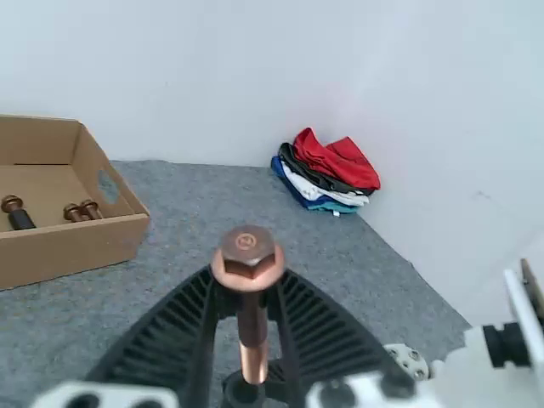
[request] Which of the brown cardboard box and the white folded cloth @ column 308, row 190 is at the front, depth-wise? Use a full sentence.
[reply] Of the brown cardboard box and the white folded cloth @ column 308, row 190, the camera is closer to the brown cardboard box.
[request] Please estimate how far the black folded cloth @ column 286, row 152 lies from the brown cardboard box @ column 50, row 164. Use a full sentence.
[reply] The segment joining the black folded cloth @ column 286, row 152 and the brown cardboard box @ column 50, row 164 has a length of 43.4 cm.
